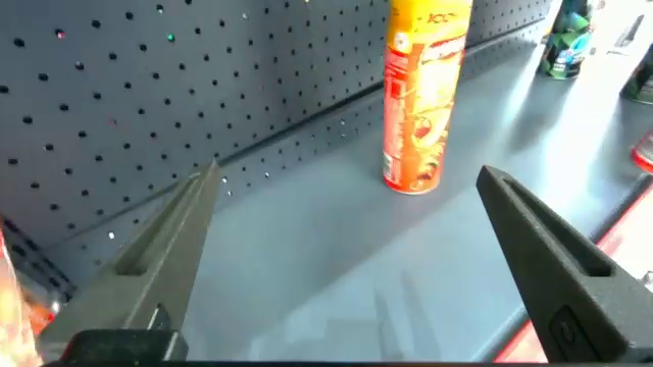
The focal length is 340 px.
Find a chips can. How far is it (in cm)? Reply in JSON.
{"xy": [430, 21], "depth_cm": 25.7}
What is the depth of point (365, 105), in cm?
45.7
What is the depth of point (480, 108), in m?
0.537
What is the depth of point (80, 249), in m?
0.306
